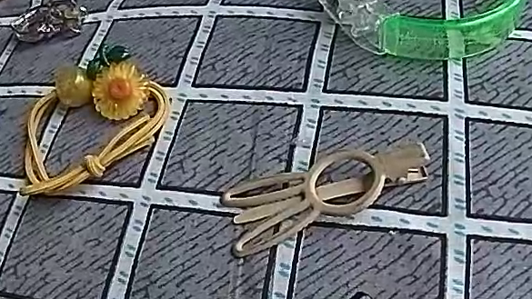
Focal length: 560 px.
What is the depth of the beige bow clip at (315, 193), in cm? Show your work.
Actual size ≈ 5.3 cm
Edges: (234, 222), (428, 155)
Size in pixels = √((428 - 234)² + (222 - 155)²) = 205 px
Depth = focal length × actual size / size in pixels = 560 × 5.3 / 205 = 14.5 cm
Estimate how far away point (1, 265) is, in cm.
14.1
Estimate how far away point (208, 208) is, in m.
0.148
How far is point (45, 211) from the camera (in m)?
0.149
